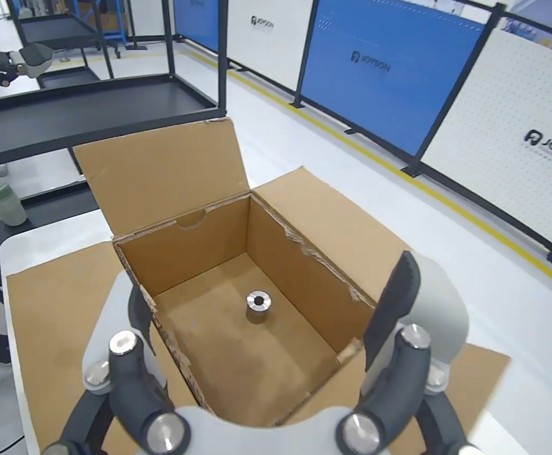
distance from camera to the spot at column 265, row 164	197.1 centimeters
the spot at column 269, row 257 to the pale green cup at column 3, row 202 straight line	79.5 centimeters
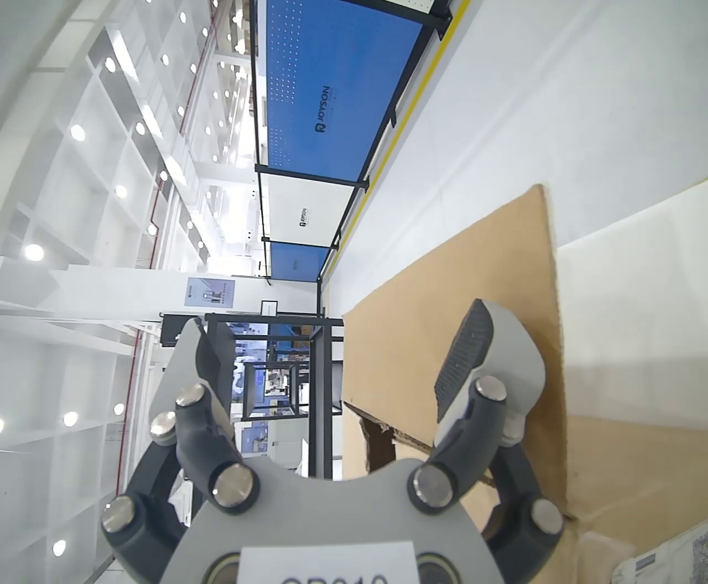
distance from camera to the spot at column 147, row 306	303.6 centimeters
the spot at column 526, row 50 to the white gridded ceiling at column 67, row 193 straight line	465.6 centimeters
